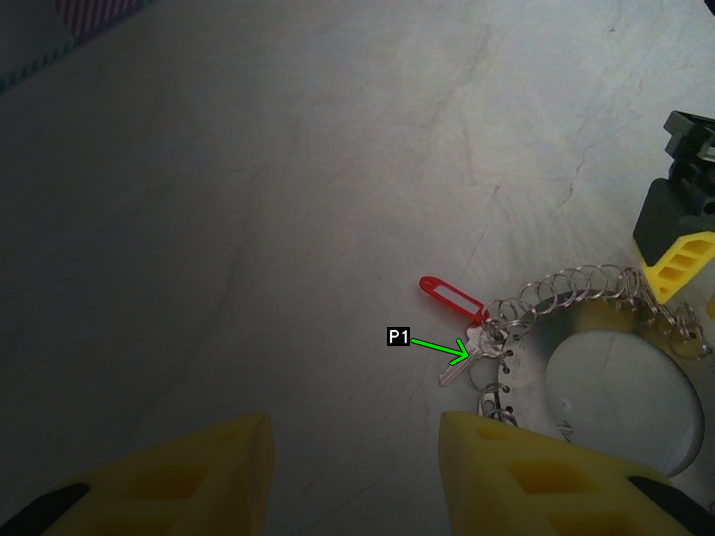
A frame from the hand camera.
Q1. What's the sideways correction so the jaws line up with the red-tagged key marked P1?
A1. It's 0.071 meters to the right.

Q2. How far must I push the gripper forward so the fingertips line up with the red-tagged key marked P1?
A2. 0.151 meters along the approach axis.

